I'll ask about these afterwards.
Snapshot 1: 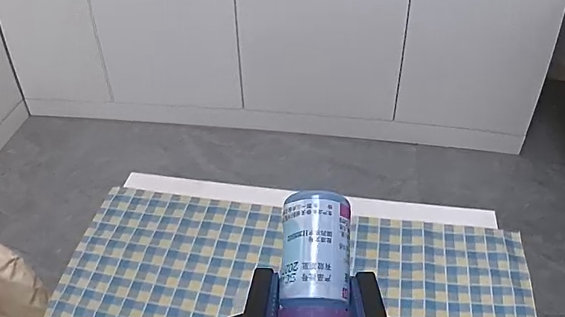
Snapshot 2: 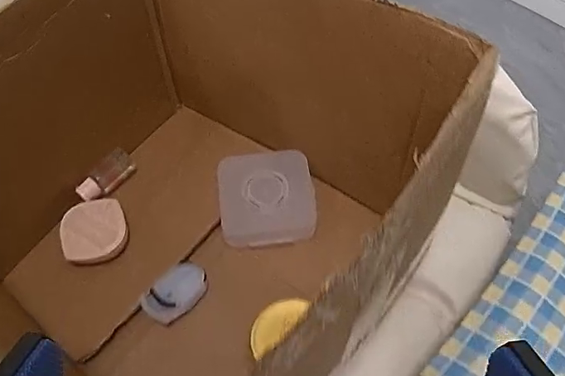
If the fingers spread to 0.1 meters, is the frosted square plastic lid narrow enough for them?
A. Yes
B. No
A.
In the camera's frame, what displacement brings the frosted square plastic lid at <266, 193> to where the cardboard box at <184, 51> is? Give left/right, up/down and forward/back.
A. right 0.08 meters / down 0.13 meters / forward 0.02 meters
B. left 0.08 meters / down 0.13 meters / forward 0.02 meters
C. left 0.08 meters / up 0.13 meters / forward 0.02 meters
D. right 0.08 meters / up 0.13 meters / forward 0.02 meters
C.
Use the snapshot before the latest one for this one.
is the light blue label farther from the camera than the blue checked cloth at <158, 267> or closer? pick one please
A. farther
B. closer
B.
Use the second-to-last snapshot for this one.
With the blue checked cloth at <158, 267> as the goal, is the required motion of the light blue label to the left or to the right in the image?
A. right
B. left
B.
